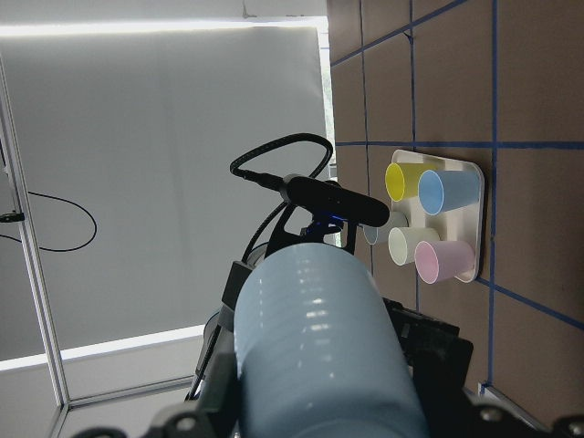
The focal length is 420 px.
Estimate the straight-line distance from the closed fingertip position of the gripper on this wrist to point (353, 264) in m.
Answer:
0.043

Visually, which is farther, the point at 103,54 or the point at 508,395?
the point at 103,54

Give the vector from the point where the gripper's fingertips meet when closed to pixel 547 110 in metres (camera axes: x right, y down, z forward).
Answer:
(0.329, -0.204, 0.410)

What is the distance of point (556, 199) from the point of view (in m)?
0.576

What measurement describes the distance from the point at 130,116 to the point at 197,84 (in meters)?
0.350

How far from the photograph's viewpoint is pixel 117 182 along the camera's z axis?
6.694ft

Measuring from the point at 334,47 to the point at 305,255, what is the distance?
121.2 centimetres

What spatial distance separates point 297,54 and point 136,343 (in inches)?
67.38

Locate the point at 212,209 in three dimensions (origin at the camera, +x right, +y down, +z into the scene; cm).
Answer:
(-41.9, -5.0, 217.7)

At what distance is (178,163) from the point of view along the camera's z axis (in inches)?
82.19

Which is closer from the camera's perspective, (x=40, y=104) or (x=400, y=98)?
(x=400, y=98)

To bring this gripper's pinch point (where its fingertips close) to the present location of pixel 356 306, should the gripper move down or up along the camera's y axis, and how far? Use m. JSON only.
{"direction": "up", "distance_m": 0.028}

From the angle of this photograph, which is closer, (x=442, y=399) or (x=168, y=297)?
(x=442, y=399)

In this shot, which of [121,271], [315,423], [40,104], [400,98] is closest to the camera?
[315,423]

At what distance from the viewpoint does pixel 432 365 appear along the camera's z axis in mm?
139

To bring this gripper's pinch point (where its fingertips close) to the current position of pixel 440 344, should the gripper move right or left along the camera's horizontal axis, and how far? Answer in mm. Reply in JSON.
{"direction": "right", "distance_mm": 63}

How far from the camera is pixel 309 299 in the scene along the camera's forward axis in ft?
0.479

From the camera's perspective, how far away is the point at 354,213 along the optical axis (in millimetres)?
329

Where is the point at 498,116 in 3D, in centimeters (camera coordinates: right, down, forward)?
(31.8, -16.0, 65.9)

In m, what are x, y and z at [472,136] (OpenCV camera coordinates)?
(0.304, -0.141, 0.723)

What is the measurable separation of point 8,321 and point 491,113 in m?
2.220

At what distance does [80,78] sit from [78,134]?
25.3 centimetres

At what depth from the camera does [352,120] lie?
1.199 metres

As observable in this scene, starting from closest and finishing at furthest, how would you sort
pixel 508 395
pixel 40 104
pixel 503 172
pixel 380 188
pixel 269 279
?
1. pixel 269 279
2. pixel 503 172
3. pixel 508 395
4. pixel 380 188
5. pixel 40 104

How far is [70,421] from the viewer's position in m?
1.331

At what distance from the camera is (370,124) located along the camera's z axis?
1.089m

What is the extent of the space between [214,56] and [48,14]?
2.363 ft
